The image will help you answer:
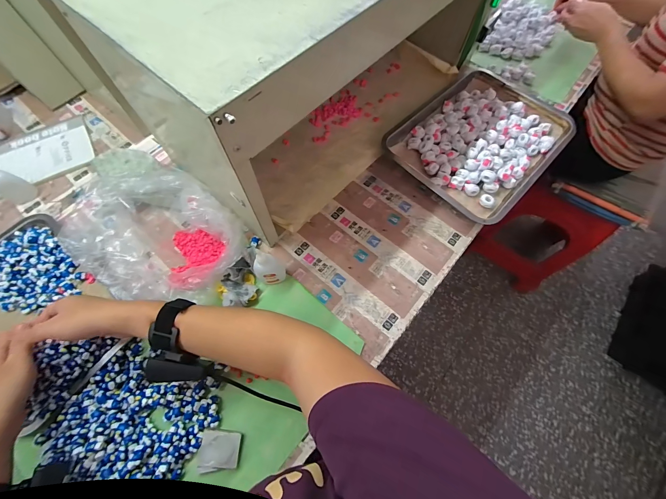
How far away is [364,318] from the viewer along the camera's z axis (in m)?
0.44

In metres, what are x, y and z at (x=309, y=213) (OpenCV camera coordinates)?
(-0.041, -0.064, 0.508)

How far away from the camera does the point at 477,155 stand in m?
0.53

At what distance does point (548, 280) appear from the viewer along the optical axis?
1112 mm

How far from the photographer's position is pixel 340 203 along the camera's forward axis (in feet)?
1.72

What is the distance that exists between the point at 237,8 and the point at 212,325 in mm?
336

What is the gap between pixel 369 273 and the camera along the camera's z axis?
0.47 m

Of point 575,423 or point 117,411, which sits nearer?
point 117,411

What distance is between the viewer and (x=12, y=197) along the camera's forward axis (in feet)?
1.74

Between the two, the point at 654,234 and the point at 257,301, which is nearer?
the point at 257,301

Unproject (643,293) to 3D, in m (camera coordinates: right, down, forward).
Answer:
(1.101, 0.156, 1.010)

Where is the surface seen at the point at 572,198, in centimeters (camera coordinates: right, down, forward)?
(65.8, -14.0, 78.4)

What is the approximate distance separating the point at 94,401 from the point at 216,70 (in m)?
0.44

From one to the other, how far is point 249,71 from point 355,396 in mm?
292

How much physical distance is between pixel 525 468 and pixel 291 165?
112.5 cm

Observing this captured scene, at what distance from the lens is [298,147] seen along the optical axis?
566 mm

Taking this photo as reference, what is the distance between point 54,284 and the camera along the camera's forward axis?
46.0 centimetres

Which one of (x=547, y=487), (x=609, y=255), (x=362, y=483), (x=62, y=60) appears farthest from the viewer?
(x=609, y=255)

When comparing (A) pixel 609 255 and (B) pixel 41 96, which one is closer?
(B) pixel 41 96

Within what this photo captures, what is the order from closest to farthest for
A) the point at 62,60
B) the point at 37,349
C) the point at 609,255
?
1. the point at 37,349
2. the point at 62,60
3. the point at 609,255

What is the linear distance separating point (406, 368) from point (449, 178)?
0.78 m

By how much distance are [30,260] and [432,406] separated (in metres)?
1.11

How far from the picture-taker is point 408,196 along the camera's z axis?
0.54 m
